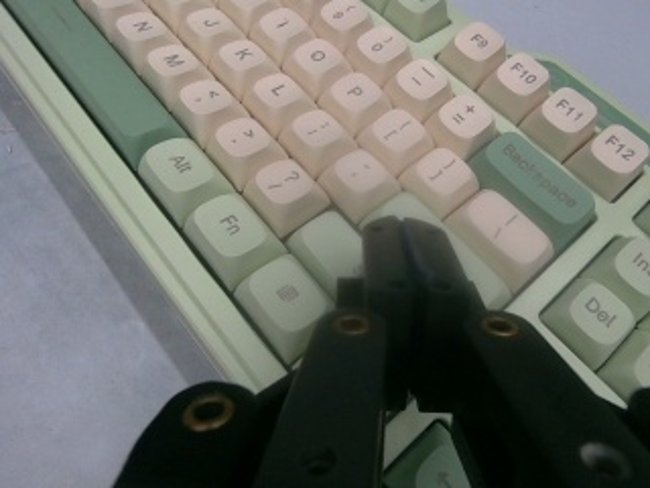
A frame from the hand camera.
Which object, the point at (128,326) or the point at (376,310), has more distance to the camera? Answer: point at (128,326)
Estimate how far from the lens the point at (220,322) is. In m, please. Digits only. Answer: 0.108
How long would a straight line from the point at (612,350) to the point at (187,186) be? In m, please. Digits only. Answer: 0.115
Need depth of the point at (612,350) from the camera. In m, please. Digits only. Answer: 0.104
From where this photo was taken, how far away is the point at (547,289)? In m, please. Digits only. Answer: 0.113
Give me the depth of the point at (187,186). In m, please. Digits only. Answer: 0.117
How far back from the lens is the point at (395,181)? In m, please. Digits only. Answer: 0.123
